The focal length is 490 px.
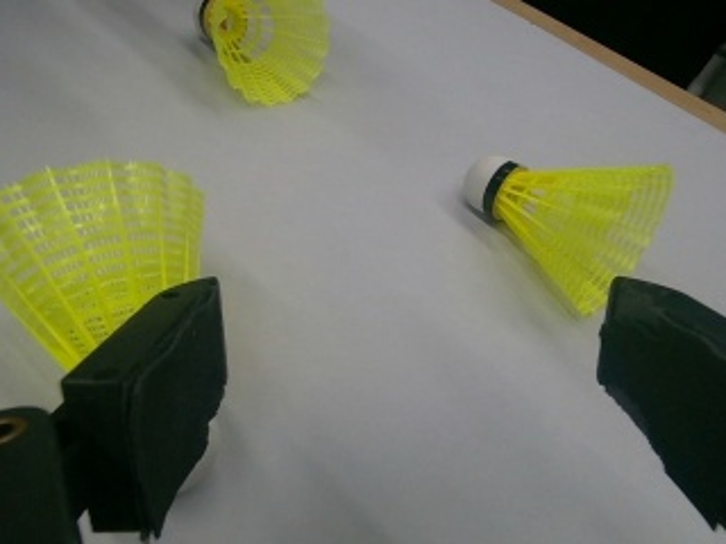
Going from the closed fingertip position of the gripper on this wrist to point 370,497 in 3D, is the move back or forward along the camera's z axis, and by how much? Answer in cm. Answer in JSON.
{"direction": "forward", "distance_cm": 2.6}

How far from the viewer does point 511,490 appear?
0.483 feet

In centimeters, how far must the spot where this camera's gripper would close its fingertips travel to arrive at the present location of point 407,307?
7.4

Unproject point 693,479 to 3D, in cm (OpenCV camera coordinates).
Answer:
(5.0, 3.1, 7.3)

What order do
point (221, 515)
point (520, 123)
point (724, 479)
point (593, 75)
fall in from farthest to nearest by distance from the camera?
point (593, 75) > point (520, 123) > point (221, 515) > point (724, 479)

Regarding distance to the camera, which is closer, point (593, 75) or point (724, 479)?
point (724, 479)

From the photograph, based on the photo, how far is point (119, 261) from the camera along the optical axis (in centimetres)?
12.1

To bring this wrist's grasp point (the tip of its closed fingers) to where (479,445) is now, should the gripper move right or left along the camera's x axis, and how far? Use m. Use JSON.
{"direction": "right", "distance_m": 0.027}

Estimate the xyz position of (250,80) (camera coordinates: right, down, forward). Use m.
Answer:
(-0.059, -0.101, 0.259)

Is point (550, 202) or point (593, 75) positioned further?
point (593, 75)

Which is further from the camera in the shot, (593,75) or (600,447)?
(593,75)

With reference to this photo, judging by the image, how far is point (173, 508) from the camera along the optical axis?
0.416ft

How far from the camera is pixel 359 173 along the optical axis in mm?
233

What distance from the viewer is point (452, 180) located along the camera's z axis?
0.807 ft

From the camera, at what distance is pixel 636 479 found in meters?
0.16

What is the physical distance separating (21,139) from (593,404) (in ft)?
0.81

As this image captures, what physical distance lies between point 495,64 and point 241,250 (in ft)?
0.82

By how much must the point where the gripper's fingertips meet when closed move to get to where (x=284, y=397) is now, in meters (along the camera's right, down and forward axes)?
(-0.034, 0.031, 0.041)

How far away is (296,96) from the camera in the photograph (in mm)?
265

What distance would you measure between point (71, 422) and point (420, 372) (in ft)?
0.40

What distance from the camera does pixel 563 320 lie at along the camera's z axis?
7.79 inches

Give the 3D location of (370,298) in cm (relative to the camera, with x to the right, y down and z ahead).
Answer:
(0.3, 1.0, 18.5)

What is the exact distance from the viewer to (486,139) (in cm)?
27.7

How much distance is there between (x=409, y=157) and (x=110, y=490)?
21.4 centimetres

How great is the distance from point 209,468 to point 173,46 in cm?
23.6

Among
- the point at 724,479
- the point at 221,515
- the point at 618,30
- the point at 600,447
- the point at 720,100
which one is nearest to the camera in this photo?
the point at 724,479

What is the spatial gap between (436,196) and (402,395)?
4.25 inches
